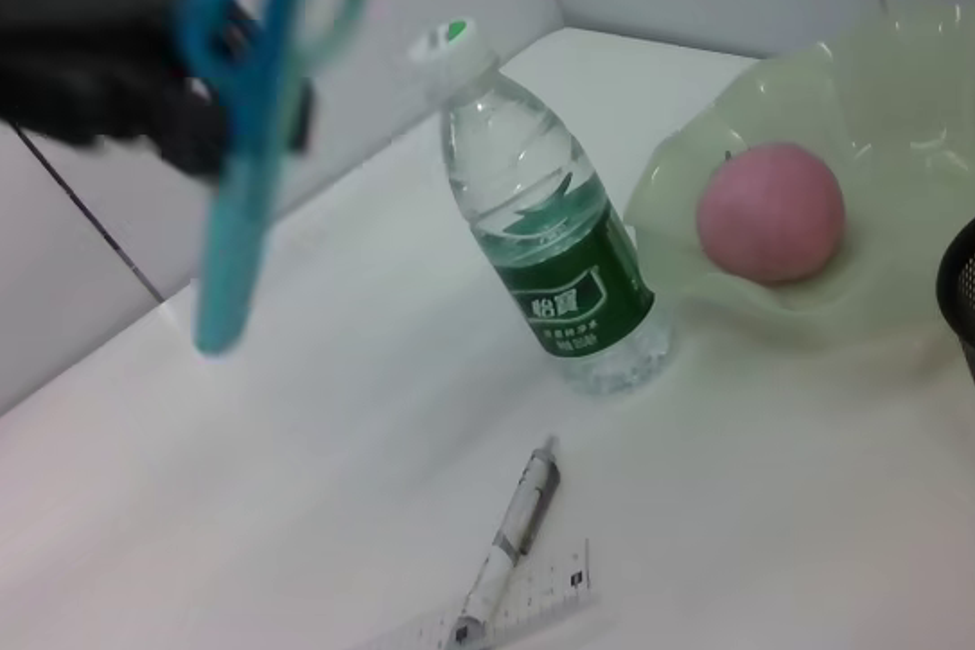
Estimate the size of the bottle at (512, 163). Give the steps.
Actual span ≈ 18.3 cm
Edges: (439, 27), (633, 387)
Apparent span = √((633 - 439)² + (387 - 27)²) = 409 px
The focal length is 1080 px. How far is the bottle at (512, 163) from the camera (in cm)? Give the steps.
Distance from the camera = focal length · actual span / apparent span = 1080 · 18.3 / 409 = 48.3 cm
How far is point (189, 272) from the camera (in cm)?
84.6
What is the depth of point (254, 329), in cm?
72.0
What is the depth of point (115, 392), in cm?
74.0
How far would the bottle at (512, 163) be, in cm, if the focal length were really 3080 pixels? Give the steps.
Distance from the camera = focal length · actual span / apparent span = 3080 · 18.3 / 409 = 137.8 cm
